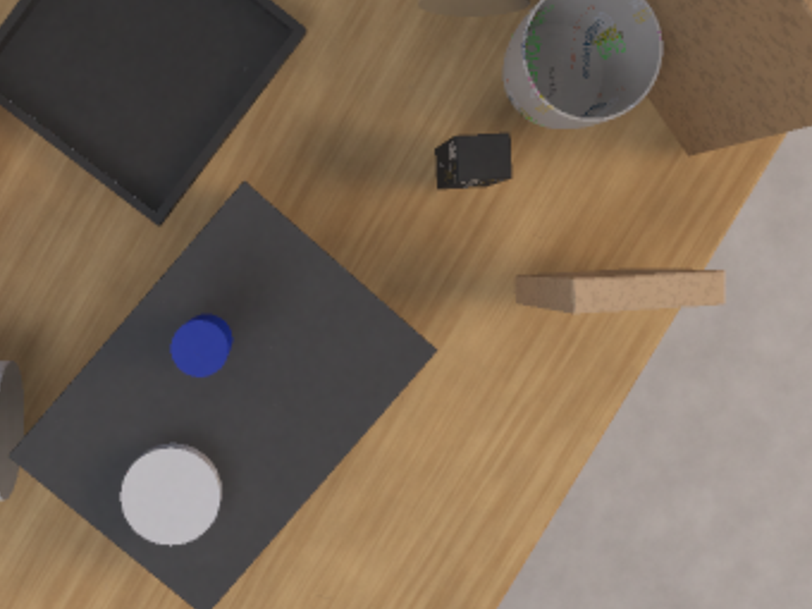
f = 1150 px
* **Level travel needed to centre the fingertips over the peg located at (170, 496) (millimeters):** 51 millimeters
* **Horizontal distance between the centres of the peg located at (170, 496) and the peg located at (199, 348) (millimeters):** 57 millimeters
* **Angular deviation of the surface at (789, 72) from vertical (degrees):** 0 degrees
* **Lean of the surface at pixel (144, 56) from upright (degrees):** 90 degrees
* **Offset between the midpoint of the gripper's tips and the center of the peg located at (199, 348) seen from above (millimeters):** 23 millimeters
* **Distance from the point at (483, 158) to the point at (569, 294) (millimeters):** 68 millimeters
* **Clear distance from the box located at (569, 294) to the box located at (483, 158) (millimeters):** 40 millimeters
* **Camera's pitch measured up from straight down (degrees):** 7 degrees
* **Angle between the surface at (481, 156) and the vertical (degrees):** 90 degrees
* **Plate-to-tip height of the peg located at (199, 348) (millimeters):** 44 millimeters
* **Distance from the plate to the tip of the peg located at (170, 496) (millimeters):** 11 millimeters
